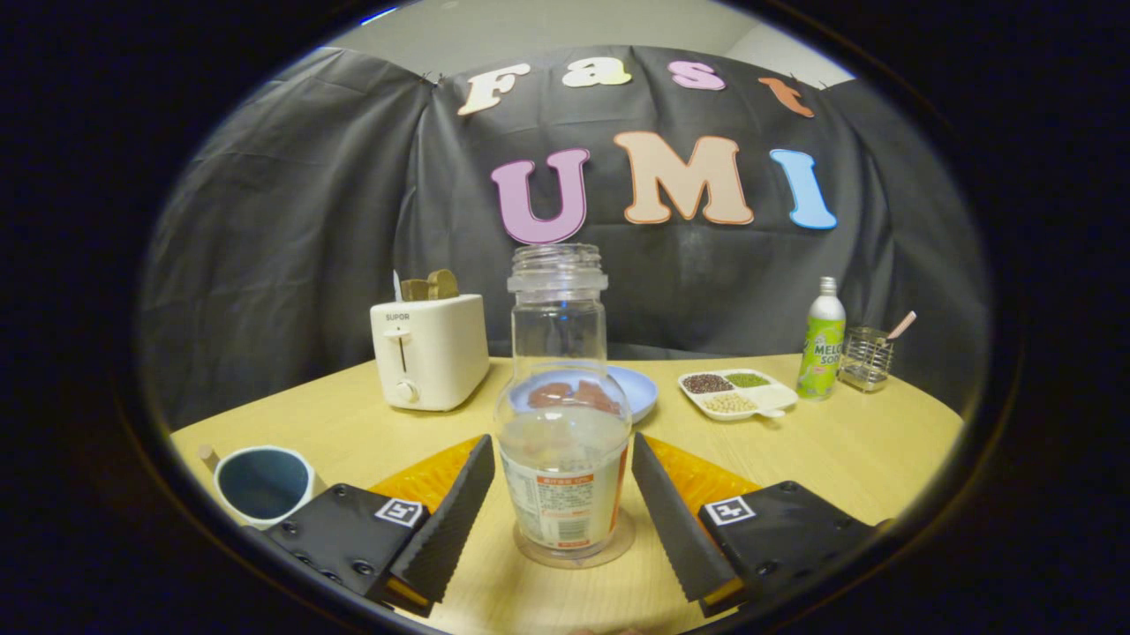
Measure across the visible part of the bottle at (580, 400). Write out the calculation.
True size: about 5.6 cm
Edges: (498, 403), (627, 399)
Size in pixels = sqrt((627 - 498)^2 + (403 - 399)^2) = 129 px
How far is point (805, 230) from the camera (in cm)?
54.4
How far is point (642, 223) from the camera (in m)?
0.69
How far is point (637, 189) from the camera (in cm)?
66.6
